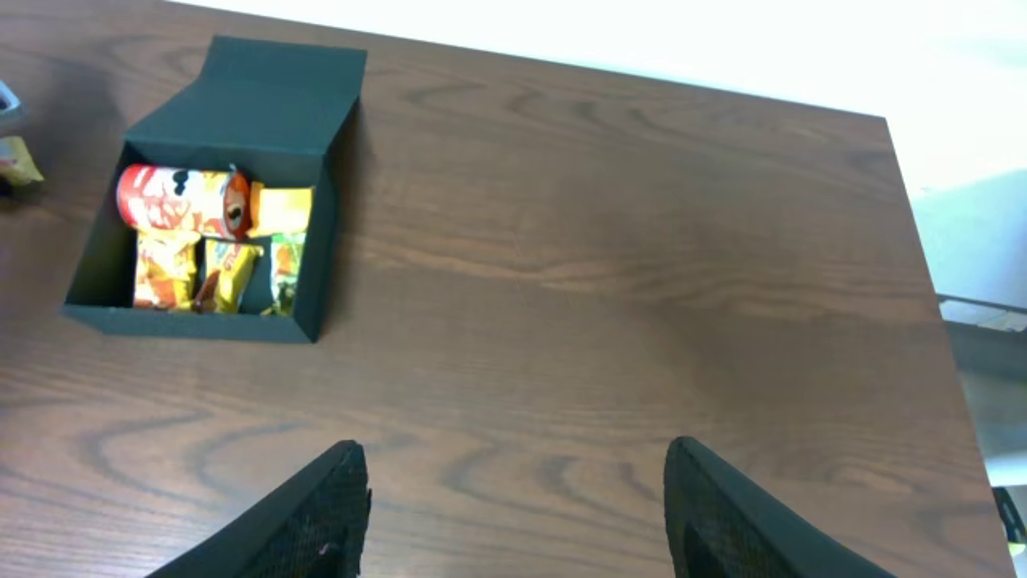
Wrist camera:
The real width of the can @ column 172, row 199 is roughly 6.1 centimeters.
